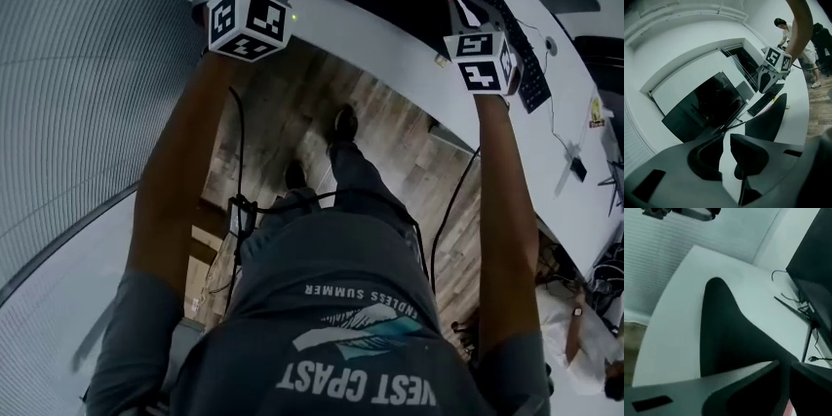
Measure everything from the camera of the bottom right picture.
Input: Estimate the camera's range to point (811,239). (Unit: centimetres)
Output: About 39.8 centimetres
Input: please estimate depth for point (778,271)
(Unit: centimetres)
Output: About 77.3 centimetres
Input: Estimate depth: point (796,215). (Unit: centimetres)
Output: About 51.2 centimetres
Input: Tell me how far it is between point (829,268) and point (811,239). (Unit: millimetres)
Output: About 196 millimetres
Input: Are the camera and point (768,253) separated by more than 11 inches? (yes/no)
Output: Yes
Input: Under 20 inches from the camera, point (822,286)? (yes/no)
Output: Yes
